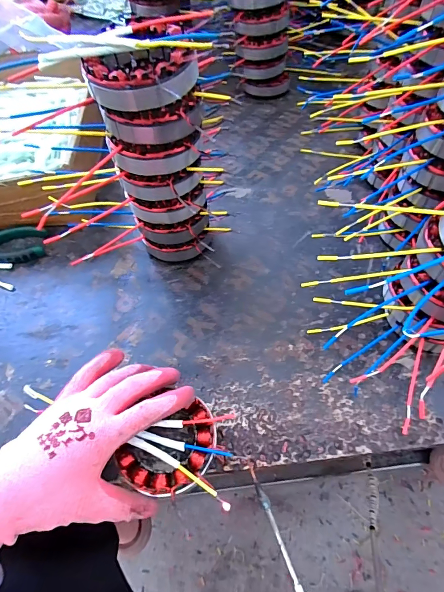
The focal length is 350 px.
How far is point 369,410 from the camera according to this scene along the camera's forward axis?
0.334m

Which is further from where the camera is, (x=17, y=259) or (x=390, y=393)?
(x=17, y=259)

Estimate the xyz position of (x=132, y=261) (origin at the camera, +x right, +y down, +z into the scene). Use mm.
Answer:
(-114, -44, 450)

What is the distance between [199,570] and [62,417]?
66.2 centimetres

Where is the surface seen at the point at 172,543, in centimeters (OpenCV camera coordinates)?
(-10.6, 52.8, 75.6)

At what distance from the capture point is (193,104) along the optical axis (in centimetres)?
29.0

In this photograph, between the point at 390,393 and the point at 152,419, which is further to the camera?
the point at 390,393

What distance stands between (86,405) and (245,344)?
0.557 ft

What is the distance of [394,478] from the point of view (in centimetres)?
77.7

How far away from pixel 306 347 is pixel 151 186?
0.227 meters

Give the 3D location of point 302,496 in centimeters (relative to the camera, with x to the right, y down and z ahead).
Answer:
(17.7, 44.1, 77.8)

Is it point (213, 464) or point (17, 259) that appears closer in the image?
point (213, 464)

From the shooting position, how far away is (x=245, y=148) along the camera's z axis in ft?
1.862

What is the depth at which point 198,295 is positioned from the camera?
41.7 centimetres

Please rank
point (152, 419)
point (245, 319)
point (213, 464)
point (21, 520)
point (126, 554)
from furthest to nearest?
point (126, 554)
point (245, 319)
point (213, 464)
point (152, 419)
point (21, 520)

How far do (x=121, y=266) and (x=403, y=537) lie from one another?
0.783 m

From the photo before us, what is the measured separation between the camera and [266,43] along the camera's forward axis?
1.839ft

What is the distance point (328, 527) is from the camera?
74.8 centimetres

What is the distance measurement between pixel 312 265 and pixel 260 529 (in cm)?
62.0

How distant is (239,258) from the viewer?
0.444 meters

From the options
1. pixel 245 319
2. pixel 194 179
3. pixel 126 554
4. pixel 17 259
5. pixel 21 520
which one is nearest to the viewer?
pixel 21 520

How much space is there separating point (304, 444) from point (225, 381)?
94 millimetres

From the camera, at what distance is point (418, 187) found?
359 millimetres
